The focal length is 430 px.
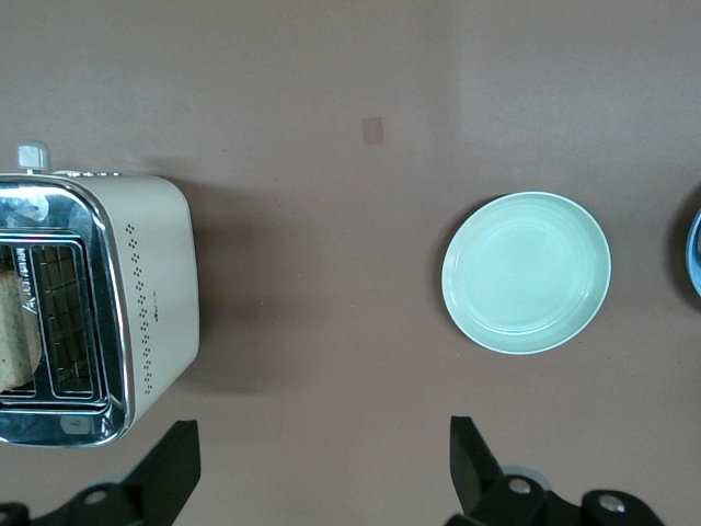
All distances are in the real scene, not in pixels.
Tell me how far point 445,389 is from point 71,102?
22.82 inches

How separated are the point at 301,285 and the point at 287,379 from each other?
132 mm

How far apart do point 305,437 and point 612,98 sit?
56.8cm

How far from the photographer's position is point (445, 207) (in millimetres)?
508

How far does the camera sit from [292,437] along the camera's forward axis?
1.918 feet

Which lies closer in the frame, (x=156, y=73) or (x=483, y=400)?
(x=156, y=73)

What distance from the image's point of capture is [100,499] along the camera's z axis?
102mm

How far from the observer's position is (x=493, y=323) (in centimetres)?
52.7

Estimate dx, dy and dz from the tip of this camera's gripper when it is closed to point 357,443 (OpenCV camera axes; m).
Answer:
(0.015, 0.179, 0.418)

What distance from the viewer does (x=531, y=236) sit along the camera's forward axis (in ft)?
1.651

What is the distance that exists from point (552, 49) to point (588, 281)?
0.268m

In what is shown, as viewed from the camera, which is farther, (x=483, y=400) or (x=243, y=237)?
(x=483, y=400)

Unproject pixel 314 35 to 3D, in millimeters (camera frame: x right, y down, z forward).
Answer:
(-44, -259, 471)

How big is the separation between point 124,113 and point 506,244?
0.479 m

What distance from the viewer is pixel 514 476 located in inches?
4.34

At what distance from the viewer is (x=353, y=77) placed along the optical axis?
479mm

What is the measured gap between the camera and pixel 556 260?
0.509 meters

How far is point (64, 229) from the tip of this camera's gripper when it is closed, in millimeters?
299

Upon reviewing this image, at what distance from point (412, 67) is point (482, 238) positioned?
0.693ft

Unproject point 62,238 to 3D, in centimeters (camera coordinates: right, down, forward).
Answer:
(-23.6, -2.4, 34.1)

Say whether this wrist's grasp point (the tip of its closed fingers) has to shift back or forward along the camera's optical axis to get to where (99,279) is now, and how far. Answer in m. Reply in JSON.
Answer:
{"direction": "forward", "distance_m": 0.187}

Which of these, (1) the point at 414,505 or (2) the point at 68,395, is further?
(1) the point at 414,505

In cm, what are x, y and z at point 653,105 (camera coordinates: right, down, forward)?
(33.8, -18.3, 47.5)

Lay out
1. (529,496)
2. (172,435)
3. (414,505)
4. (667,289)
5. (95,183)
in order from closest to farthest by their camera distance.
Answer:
(529,496)
(172,435)
(95,183)
(667,289)
(414,505)

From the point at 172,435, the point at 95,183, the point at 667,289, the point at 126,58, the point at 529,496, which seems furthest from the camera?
the point at 667,289

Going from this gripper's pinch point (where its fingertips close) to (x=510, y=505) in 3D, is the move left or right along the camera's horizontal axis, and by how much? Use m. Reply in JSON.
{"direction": "right", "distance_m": 0.047}

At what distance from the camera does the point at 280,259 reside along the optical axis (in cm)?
52.9
